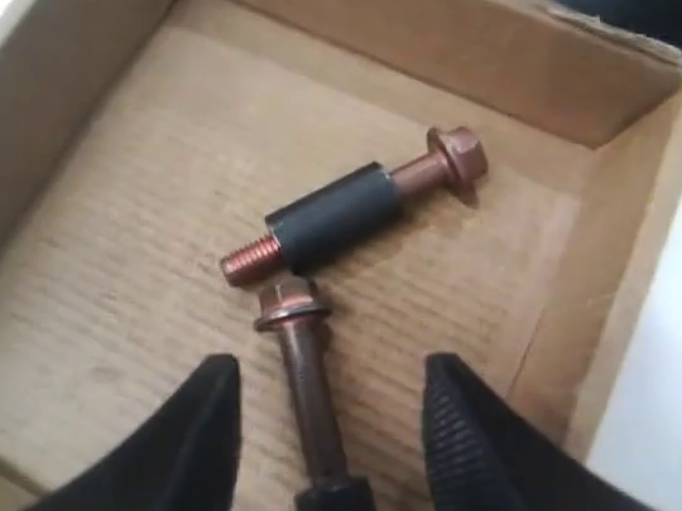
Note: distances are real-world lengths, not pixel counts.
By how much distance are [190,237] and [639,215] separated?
11.4cm

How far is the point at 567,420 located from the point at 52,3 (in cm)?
15.5

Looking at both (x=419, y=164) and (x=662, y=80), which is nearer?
(x=662, y=80)

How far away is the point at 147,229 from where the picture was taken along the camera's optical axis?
176 millimetres

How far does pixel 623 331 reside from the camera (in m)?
0.123

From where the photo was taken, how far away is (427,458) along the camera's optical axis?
118 mm

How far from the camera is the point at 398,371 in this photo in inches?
6.41

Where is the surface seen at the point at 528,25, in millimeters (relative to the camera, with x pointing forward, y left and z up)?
(149, -45, 56)

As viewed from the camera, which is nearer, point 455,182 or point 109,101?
point 455,182

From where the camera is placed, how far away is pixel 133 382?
6.49 inches

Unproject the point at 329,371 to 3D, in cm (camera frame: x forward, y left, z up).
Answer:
(16.3, 0.3, -3.0)

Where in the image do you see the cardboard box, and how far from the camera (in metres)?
(82,66), 0.172 metres

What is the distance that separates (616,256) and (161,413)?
0.315 feet

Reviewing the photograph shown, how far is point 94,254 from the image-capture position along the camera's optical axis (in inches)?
6.87

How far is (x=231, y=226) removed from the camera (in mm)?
175

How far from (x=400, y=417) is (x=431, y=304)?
0.030 meters

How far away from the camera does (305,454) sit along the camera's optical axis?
5.71 inches

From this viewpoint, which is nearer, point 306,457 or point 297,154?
point 306,457
